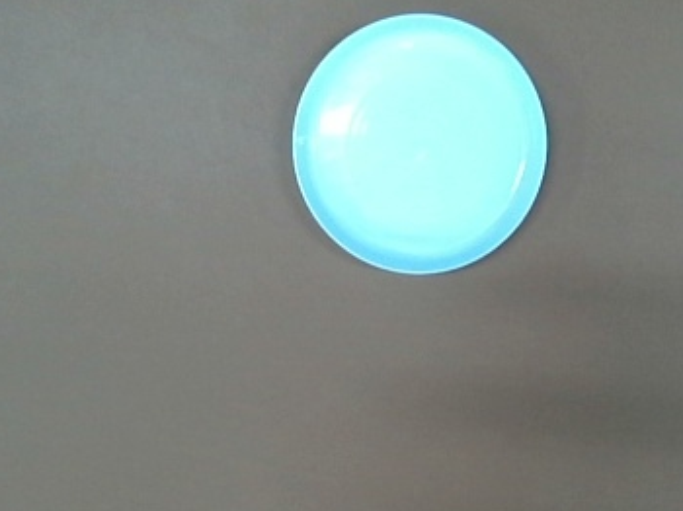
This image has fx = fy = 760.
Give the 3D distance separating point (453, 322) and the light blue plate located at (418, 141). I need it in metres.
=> 0.141
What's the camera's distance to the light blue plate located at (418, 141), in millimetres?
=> 568
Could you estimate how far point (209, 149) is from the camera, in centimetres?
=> 58.8
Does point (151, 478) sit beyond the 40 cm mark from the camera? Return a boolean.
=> true
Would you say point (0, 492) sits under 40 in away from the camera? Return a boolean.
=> true
